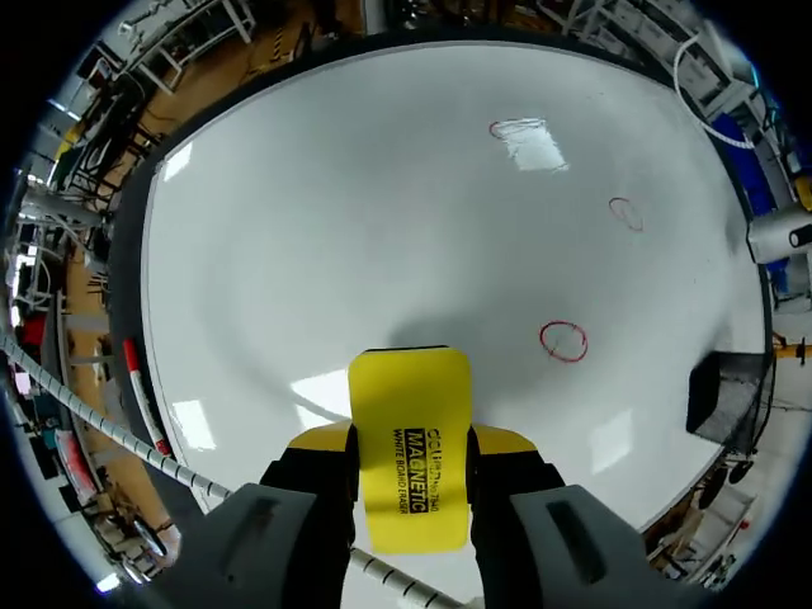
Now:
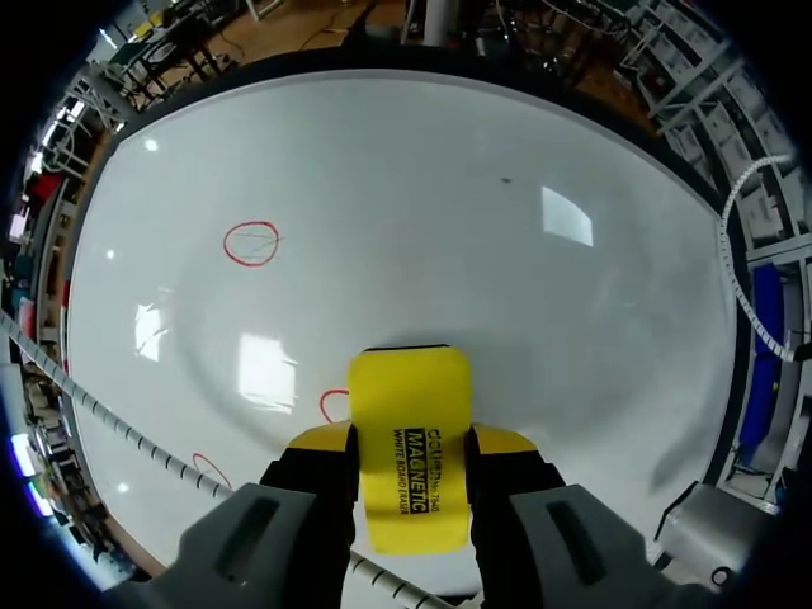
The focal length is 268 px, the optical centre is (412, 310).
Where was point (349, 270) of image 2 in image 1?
[579, 140]
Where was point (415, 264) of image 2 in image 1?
[598, 135]
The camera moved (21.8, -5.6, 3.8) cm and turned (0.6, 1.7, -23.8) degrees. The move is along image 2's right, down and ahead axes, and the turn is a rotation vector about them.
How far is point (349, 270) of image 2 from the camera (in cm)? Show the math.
Same point in image 1: (579, 140)
Lens distortion: too large to triangulate
Depth ≈ 13.1 cm
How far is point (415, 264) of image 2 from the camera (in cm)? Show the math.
Same point in image 1: (598, 135)
Lens distortion: too large to triangulate
Depth ≈ 13.2 cm
